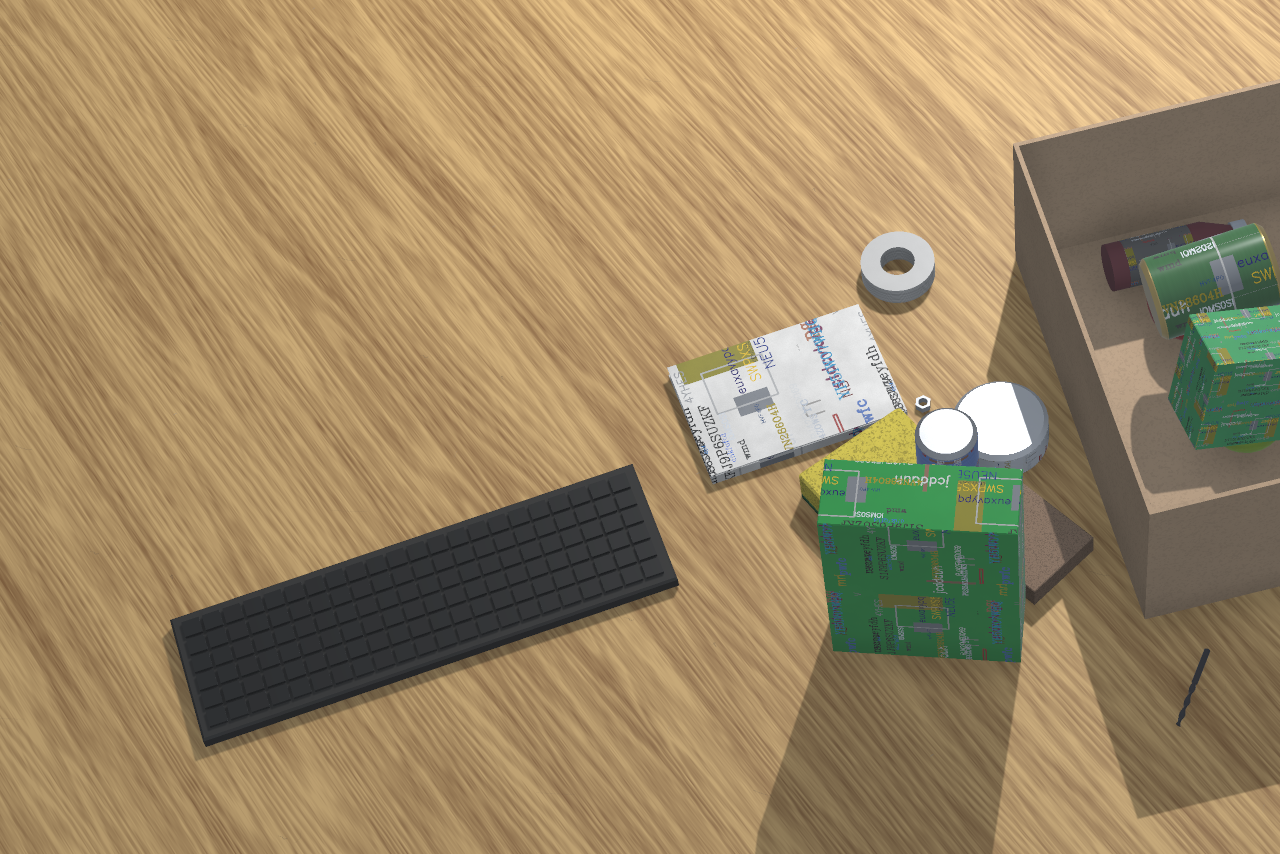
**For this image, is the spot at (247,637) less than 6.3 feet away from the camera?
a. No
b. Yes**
a

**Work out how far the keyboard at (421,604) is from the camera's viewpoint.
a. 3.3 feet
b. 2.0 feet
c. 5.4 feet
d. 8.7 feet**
d

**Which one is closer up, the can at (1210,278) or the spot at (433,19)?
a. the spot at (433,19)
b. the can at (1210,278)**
b

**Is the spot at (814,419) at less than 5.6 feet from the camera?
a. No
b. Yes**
a

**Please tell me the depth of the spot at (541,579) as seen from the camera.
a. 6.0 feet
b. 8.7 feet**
b

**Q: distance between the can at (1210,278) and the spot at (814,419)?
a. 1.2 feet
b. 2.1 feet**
a

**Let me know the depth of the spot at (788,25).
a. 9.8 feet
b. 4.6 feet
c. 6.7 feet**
a

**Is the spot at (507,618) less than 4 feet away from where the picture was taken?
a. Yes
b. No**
b

